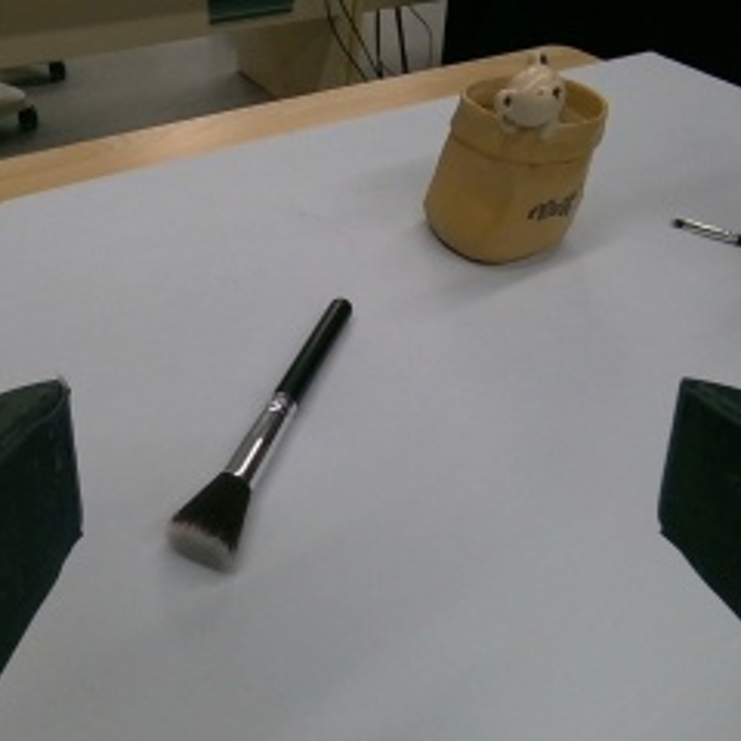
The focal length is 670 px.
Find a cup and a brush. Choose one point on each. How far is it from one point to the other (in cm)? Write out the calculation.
Cup: at (514, 171), depth ≈ 33.0 cm
Brush: at (263, 443), depth ≈ 26.0 cm
Difference across the image ≈ 17.4 cm
Depth difference = 33.0 - 26.0 = 7.0 cm
Straight-line distance = √(difference across the image² + depth difference²) = √(17.4² + 7.0²) = 18.8 cm
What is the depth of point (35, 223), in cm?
38.0
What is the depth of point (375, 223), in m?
0.394
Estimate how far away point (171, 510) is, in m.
0.246
